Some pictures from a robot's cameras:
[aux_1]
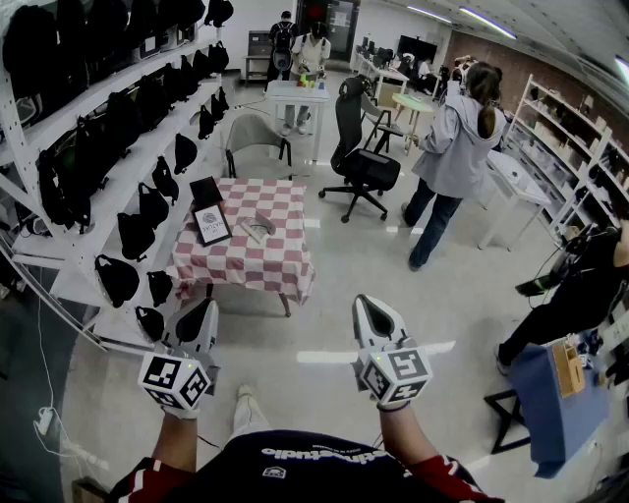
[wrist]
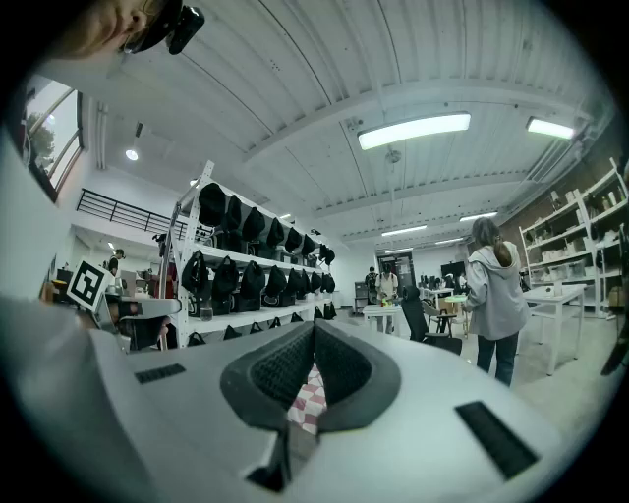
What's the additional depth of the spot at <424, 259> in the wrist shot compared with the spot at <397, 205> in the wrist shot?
By about 5.7 ft.
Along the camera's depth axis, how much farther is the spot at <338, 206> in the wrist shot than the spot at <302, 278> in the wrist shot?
I'd say 5.0 ft.
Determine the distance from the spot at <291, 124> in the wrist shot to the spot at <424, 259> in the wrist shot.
Close to 19.5 ft.
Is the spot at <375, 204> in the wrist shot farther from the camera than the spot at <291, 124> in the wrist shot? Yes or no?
yes
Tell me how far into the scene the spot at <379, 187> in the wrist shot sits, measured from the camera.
The spot at <379, 187> in the wrist shot sits about 8.2 ft away.
